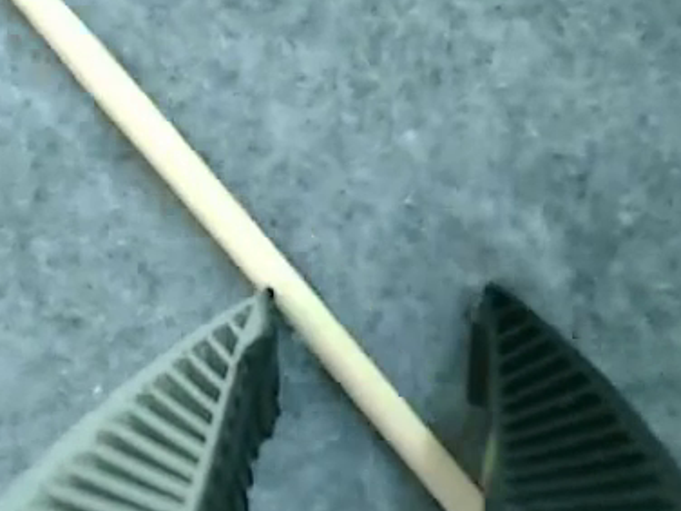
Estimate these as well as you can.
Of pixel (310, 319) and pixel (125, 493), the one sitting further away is pixel (310, 319).
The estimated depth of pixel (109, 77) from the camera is 138 millimeters.
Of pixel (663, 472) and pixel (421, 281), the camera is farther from pixel (421, 281).
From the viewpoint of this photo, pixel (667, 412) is 150 millimeters away.
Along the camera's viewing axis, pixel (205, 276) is 148 millimeters out.
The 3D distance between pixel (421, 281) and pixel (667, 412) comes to 50 millimeters.
